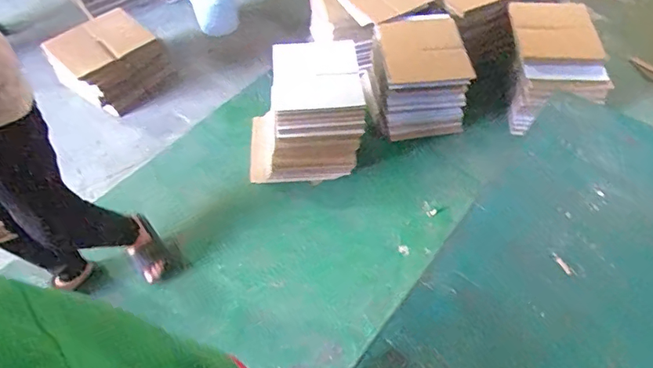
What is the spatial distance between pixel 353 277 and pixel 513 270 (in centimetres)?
96.6

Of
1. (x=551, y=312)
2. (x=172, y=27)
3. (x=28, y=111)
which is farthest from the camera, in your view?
(x=172, y=27)

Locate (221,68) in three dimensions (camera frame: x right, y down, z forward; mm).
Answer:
(-477, -523, 2265)

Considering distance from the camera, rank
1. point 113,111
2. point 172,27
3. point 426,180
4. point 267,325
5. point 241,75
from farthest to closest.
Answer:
point 172,27, point 241,75, point 113,111, point 426,180, point 267,325

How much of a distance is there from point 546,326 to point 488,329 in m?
0.08

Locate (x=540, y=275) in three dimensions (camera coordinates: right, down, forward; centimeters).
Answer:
(30.8, 13.2, 70.6)

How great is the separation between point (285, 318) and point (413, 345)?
101.2 cm

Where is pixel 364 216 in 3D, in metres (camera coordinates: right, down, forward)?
(0.134, 0.115, 1.724)

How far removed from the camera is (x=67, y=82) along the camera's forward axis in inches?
75.55

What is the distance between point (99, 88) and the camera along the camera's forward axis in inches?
73.05

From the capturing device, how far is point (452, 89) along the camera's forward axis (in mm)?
1718

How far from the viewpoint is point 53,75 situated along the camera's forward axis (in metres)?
1.94

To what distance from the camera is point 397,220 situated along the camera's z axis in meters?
1.70

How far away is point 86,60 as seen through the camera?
1821 mm

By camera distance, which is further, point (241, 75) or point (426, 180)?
point (241, 75)

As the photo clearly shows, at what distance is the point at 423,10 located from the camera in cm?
189.1

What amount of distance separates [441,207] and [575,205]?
94.8cm

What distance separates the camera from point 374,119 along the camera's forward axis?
72.39 inches

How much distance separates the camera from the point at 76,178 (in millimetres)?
1780

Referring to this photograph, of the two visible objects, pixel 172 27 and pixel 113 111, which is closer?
pixel 113 111

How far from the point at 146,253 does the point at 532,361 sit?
121.5cm

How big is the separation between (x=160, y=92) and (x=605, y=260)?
69.75 inches
